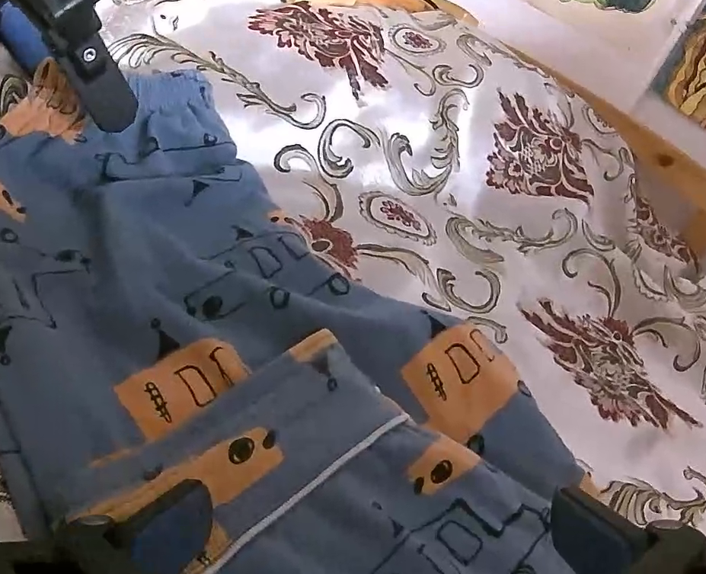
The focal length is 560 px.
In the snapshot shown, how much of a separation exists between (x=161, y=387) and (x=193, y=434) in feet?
0.066

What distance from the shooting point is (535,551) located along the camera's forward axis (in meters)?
0.176

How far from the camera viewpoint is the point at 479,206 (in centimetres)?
54.6

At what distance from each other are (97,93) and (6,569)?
0.206 metres

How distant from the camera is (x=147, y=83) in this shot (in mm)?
268

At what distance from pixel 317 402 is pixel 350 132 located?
0.956 feet

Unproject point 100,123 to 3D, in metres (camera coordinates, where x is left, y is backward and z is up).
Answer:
(0.112, -0.229, 0.075)

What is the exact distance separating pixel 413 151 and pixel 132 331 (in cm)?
36.1

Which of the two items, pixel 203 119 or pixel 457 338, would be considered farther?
pixel 203 119

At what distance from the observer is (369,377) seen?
22.4 cm

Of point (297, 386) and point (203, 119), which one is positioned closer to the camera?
point (297, 386)

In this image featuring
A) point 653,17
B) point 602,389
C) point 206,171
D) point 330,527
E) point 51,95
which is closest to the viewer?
point 330,527

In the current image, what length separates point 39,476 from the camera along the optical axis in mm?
123

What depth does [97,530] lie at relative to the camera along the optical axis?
3.17 inches

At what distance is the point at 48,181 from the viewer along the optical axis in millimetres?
213

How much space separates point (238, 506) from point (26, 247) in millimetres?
121

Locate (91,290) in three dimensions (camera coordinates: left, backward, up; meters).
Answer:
(0.094, -0.189, 0.001)

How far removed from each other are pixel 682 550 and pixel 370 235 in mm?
316

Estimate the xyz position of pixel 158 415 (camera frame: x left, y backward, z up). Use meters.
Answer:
(0.061, -0.166, -0.038)

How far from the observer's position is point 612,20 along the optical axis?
0.805 meters

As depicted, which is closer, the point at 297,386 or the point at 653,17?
the point at 297,386

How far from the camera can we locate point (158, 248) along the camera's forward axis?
22.0 centimetres

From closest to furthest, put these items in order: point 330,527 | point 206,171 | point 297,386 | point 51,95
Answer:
point 330,527 < point 297,386 < point 51,95 < point 206,171
